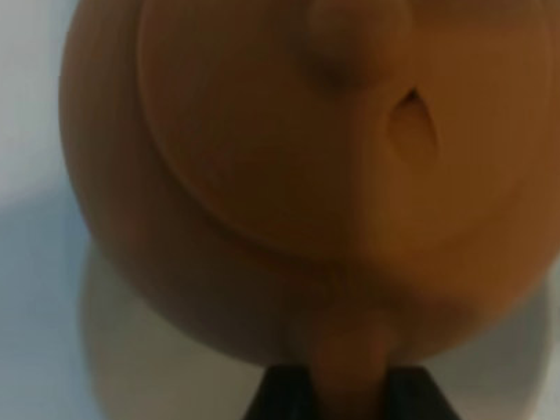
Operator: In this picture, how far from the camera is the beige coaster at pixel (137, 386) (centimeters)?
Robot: 20.2 cm
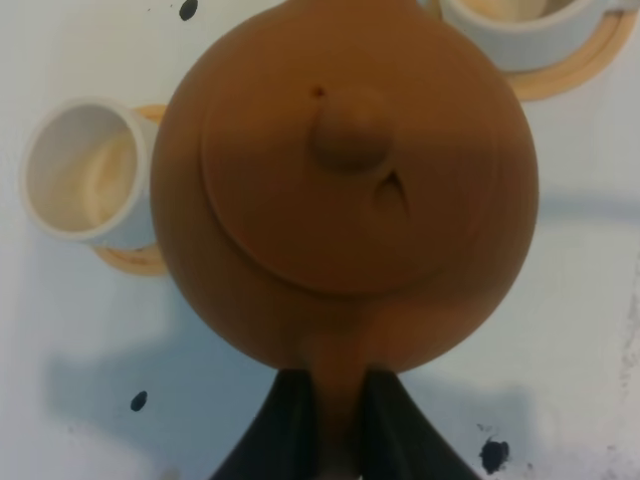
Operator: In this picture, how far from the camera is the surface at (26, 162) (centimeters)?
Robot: 23.3 cm
